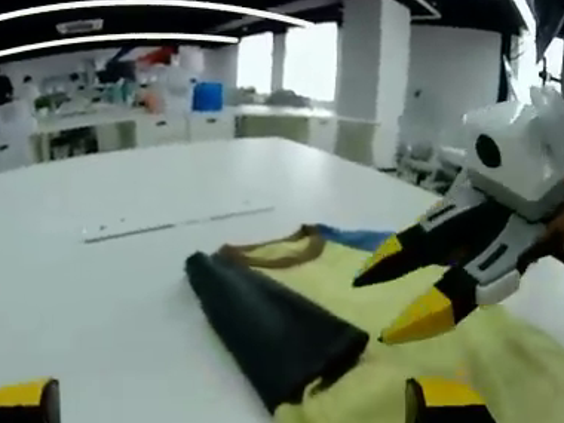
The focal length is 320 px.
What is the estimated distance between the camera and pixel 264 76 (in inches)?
235.95

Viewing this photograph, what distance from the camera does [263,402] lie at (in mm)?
176

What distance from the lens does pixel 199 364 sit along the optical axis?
0.203 m

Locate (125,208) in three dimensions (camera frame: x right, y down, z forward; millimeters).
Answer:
(-242, -9, 449)

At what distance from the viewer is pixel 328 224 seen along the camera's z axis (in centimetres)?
46.6

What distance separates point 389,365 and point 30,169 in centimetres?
93.2

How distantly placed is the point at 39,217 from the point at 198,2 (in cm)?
520.4

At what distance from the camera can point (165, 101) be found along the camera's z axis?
2204mm

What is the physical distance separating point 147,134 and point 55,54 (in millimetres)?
5126

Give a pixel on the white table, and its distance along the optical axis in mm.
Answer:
(40, 287), 247 mm

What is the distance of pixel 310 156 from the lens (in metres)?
0.925

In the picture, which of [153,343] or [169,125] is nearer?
[153,343]

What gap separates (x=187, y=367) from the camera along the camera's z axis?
0.198 metres

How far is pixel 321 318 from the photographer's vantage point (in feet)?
0.727

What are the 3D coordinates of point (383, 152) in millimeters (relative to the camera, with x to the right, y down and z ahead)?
(1431, -845, 4214)

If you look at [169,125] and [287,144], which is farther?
[169,125]

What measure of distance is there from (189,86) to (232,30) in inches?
193.97
